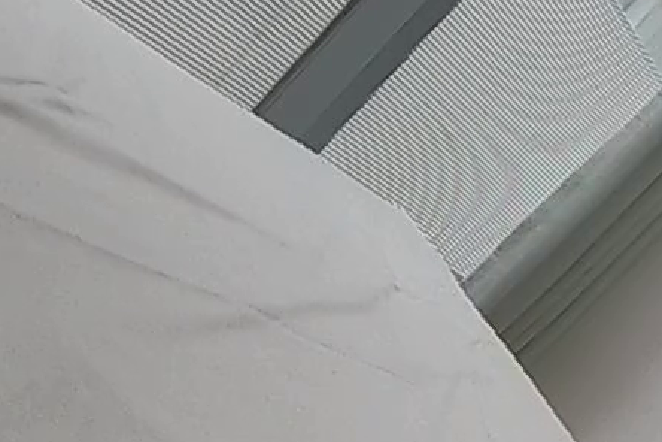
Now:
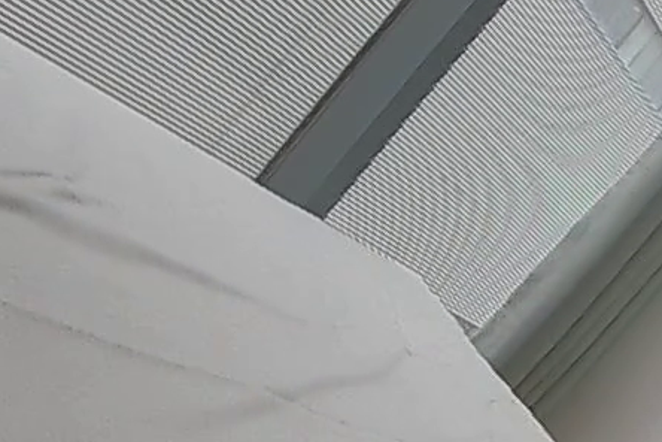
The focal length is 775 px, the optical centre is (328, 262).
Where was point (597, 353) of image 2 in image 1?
[584, 304]
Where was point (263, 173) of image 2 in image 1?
[258, 105]
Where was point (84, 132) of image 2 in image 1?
[80, 50]
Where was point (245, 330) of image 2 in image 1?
[231, 251]
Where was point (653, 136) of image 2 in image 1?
[653, 95]
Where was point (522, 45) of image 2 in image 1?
out of view
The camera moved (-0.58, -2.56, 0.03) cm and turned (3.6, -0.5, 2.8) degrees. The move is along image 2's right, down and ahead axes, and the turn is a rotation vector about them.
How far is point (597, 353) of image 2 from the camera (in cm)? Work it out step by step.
Match in image 1: (584, 304)
Lens distortion: too large to triangulate
Estimated depth ≈ 214.0 cm
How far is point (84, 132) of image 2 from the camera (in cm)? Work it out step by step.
Match in image 1: (80, 50)
Lens distortion: too large to triangulate
Estimated depth ≈ 91.1 cm
